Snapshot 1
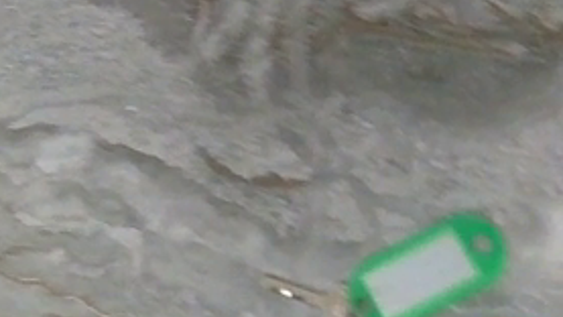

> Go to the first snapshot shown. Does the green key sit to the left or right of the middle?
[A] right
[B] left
A
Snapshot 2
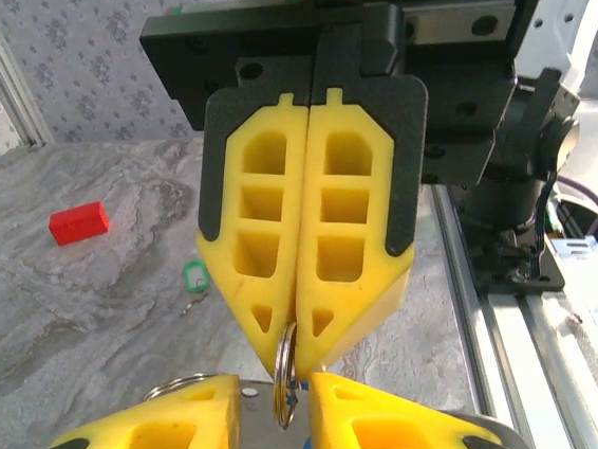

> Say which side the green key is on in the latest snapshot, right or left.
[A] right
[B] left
B
